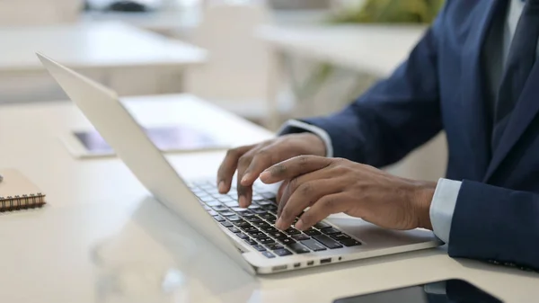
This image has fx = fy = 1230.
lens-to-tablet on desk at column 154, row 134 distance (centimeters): 180
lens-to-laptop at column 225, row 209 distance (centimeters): 135
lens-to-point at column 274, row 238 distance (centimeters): 124
